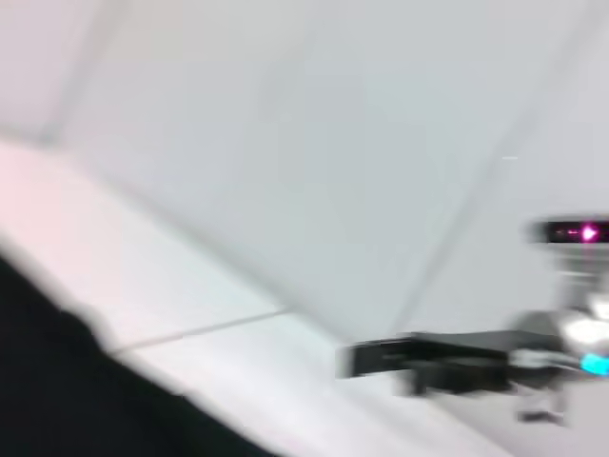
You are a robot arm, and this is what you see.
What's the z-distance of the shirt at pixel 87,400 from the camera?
46.1 centimetres

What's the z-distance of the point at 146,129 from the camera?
104.3 centimetres

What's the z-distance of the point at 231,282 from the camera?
91.8 centimetres

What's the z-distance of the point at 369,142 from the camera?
89.0 centimetres

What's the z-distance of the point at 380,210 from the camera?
88.5 centimetres

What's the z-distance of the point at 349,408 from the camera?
69.1 centimetres

